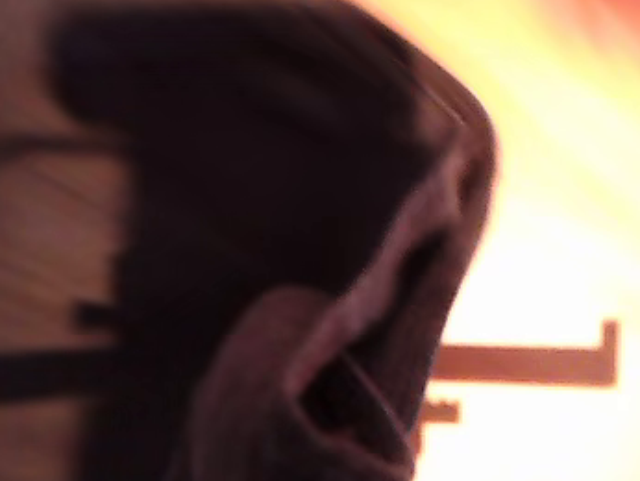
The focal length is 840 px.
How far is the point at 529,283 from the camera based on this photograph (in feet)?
0.804

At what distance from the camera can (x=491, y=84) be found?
246 mm

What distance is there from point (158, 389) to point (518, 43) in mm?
144

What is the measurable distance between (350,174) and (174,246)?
56 millimetres

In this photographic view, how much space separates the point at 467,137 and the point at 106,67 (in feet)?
0.352

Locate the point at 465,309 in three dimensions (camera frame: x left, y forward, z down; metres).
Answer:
(-0.042, 0.246, 0.020)

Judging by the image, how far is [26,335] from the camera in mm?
253

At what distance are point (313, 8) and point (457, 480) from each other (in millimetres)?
144

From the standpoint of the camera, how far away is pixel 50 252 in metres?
0.252

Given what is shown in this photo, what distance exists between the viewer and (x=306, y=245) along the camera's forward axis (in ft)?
0.803

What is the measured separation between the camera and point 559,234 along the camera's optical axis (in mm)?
244

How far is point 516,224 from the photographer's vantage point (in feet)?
0.805

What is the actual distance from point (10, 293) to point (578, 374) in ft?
0.560

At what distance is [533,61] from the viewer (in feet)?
0.802

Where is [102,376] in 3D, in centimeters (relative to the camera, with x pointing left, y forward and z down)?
(6.6, 25.1, 4.1)

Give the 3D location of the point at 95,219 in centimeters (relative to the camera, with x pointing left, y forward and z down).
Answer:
(6.7, 25.1, -0.6)

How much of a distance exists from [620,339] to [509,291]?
0.110ft

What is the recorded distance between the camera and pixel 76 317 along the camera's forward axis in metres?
0.251
